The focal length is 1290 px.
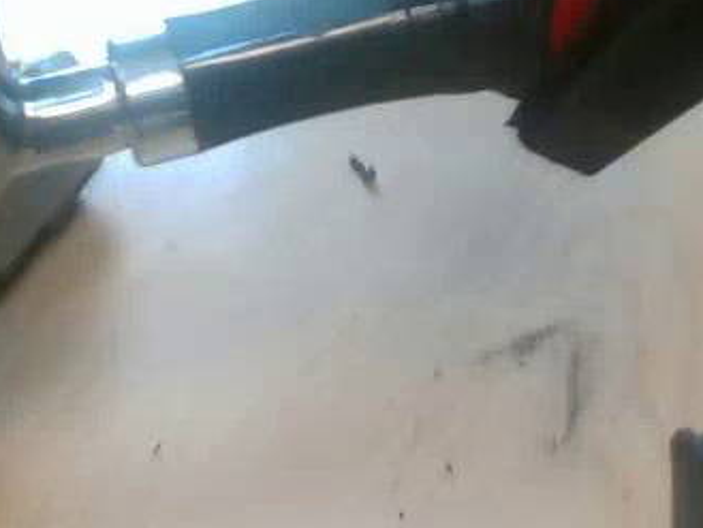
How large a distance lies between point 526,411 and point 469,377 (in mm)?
20

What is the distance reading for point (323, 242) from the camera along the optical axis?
1.463 ft

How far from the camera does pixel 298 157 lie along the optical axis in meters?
0.477

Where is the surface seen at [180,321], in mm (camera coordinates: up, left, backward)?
(-19, 55, -415)

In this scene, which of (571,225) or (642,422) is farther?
(571,225)

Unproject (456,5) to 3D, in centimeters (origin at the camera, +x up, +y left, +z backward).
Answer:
(4.8, -1.9, -24.3)

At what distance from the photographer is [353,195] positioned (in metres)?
0.464

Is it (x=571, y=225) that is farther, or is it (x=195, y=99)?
(x=571, y=225)

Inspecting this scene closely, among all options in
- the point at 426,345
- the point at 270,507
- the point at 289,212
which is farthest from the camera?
the point at 289,212

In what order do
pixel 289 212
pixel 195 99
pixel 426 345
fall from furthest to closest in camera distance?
pixel 289 212, pixel 426 345, pixel 195 99

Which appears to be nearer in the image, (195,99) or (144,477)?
(195,99)

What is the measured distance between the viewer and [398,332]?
41.8cm

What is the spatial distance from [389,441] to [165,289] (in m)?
0.093

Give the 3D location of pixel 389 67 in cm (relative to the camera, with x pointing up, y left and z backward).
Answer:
(3.8, -0.7, -24.8)

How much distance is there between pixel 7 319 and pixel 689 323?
0.719 ft

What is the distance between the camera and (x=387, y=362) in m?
0.409

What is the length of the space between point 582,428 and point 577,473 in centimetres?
1.7

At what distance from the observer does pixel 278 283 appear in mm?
430

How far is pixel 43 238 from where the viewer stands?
1.436 ft

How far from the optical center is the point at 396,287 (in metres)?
0.433

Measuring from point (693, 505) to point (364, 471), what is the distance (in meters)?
0.266

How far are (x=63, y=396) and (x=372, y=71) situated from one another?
18.7cm

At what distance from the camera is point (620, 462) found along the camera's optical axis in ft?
1.271
